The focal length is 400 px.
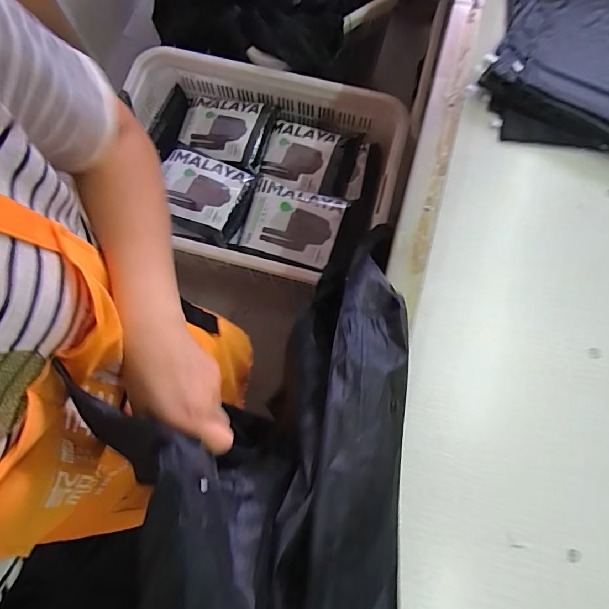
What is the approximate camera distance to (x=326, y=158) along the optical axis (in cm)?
116.3

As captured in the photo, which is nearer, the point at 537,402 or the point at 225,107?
the point at 537,402

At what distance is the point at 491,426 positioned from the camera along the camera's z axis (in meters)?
0.504

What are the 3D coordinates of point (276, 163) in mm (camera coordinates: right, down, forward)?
(-82, -412, 1177)

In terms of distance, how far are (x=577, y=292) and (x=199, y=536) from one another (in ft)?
1.834

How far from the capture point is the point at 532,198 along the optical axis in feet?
1.914

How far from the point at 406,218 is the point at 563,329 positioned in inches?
10.14

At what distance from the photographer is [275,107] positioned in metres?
1.214

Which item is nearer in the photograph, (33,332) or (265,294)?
(33,332)

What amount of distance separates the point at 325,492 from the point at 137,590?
1.826ft

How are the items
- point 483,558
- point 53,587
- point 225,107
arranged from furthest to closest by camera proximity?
1. point 225,107
2. point 53,587
3. point 483,558

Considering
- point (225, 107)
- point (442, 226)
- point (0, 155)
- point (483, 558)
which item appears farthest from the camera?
point (225, 107)

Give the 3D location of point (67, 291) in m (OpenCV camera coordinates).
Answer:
(-0.149, -0.008, 0.252)

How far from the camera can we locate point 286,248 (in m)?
1.071

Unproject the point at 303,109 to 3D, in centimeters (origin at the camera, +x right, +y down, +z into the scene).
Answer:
(-0.4, -58.6, 120.4)

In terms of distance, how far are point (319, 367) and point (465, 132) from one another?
41.6 centimetres

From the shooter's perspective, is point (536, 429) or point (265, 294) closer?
point (536, 429)

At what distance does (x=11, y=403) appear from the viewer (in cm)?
23.6

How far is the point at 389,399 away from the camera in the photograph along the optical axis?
1.454 ft

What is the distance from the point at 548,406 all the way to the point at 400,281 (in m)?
0.244

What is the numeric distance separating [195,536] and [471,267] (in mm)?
478

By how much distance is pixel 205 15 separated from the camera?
1223mm

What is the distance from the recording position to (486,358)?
1.730 ft
